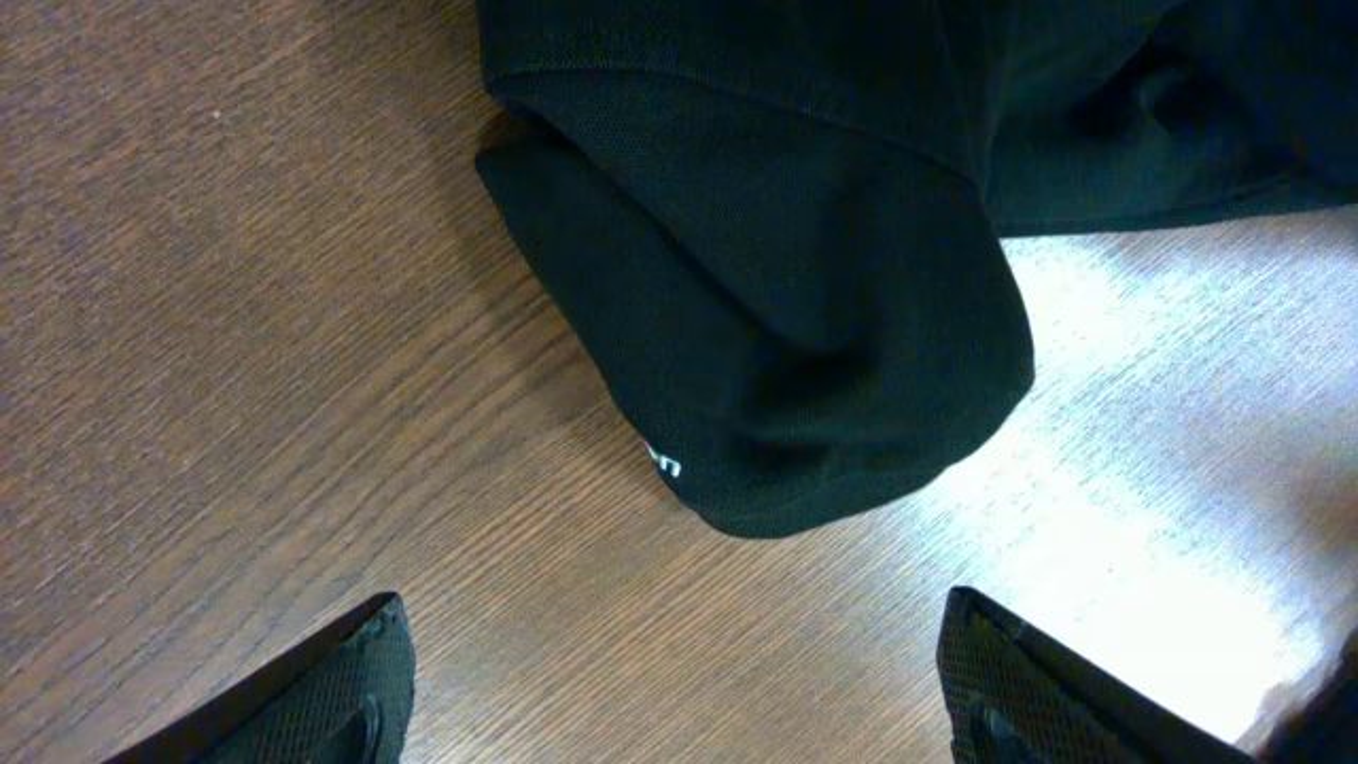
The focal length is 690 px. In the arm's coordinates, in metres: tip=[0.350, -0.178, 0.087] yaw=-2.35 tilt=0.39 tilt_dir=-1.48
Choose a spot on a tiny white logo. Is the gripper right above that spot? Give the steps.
Tiny white logo: pixel (671, 467)
Spot straight below the gripper: (585, 449)
Gap right in the image ≈ 0.019 m
Gap up in the image ≈ -0.001 m
Image right, in the arm's axes = (cos(yaw), sin(yaw)) = (cos(-2.35), sin(-2.35)) = (-0.703, -0.711)
Image up, in the arm's axes = (-sin(yaw), cos(yaw)) = (0.711, -0.703)
Move = gap right × image right + gap up × image up = 0.019 × (-0.703, -0.711) + (-0.001) × (0.711, -0.703) = (-0.014, -0.013) m
Target = tip + move = (0.350, -0.178) + (-0.014, -0.013) = (0.336, -0.191) m
Distance to move = √((-0.014)² + (-0.013)²) = 0.019 m
Lined up (within 0.02 m)? 0.019 < 0.02, so yes
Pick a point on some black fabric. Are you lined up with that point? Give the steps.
Black fabric: pixel (767, 183)
Spot straight below the gripper: (585, 449)
Gap right in the image ≈ 0.036 m
Gap up in the image ≈ 0.068 m
Image right, in the arm's axes = (cos(yaw), sin(yaw)) = (cos(-2.35), sin(-2.35)) = (-0.703, -0.711)
Image up, in the arm's axes = (-sin(yaw), cos(yaw)) = (0.711, -0.703)
Move = gap right × image right + gap up × image up = 0.036 × (-0.703, -0.711) + 0.068 × (0.711, -0.703) = (0.023, -0.073) m
Target = tip + move = (0.350, -0.178) + (0.023, -0.073) = (0.373, -0.251) m
Distance to move = √(0.023² + (-0.073)²) = 0.077 m
Lined up (within 0.02 m)? 0.077 ≥ 0.02, so no
